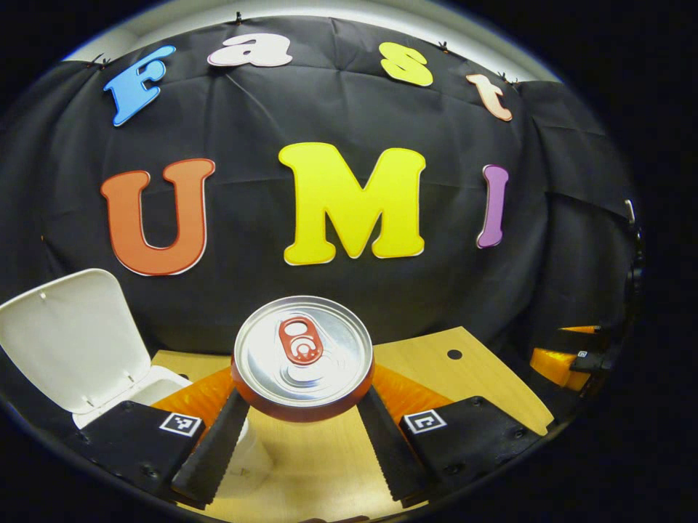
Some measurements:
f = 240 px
Measured from the camera, is the bin at pixel (163,389) farther than pixel (298,91)?
Answer:
No
hey which is further back, the counter at pixel (483,385) or the pop can at pixel (302,356)
Answer:
counter
Could you figure out which of pixel (368,367) and pixel (441,178) is farther away?
Answer:
pixel (441,178)
Which sits closer to the camera, pixel (209,387) or pixel (346,249), in this frame?
Answer:
pixel (209,387)
What's the distance to pixel (137,168) from the camera position (centimetres)? Number only.
Answer:
31.9
